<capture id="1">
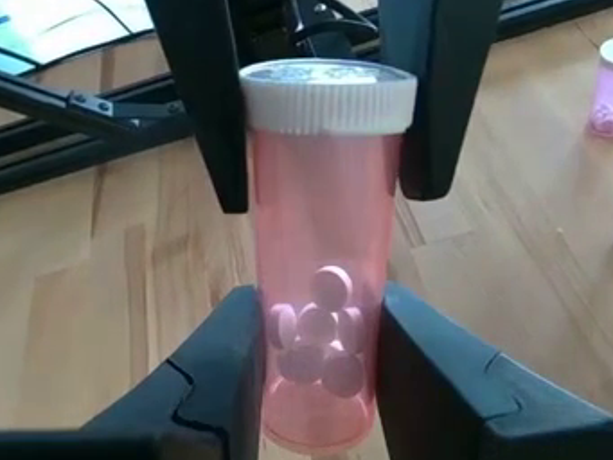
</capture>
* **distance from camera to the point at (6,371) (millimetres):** 372
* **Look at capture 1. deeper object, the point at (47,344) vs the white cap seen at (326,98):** point at (47,344)
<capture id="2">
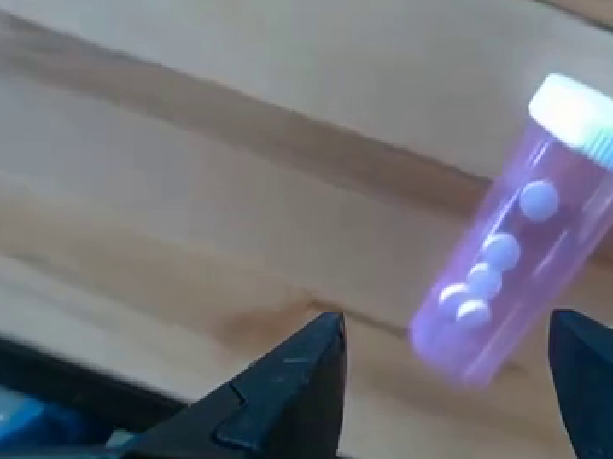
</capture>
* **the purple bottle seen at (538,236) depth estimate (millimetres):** 111
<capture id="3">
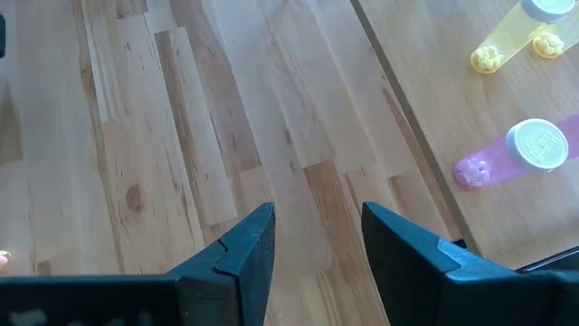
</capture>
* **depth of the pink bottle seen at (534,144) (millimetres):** 140
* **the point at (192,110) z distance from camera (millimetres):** 370
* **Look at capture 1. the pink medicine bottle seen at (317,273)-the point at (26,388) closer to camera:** pink medicine bottle seen at (317,273)
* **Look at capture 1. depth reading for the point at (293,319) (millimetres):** 93
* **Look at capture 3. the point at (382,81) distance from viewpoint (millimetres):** 390
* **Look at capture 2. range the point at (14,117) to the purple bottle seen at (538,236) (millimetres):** 126
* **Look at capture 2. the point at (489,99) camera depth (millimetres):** 109
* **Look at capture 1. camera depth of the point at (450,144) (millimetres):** 98
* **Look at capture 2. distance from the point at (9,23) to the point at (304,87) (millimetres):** 68
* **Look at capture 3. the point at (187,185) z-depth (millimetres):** 343
